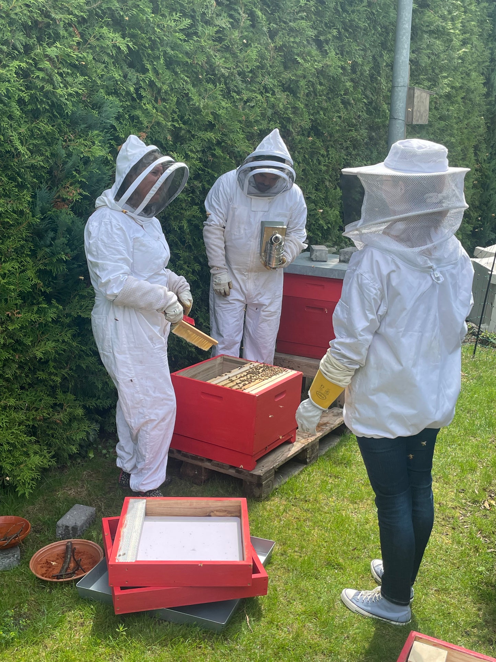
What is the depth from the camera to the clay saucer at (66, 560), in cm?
290.0
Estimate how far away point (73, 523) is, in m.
3.104
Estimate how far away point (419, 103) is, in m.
5.871
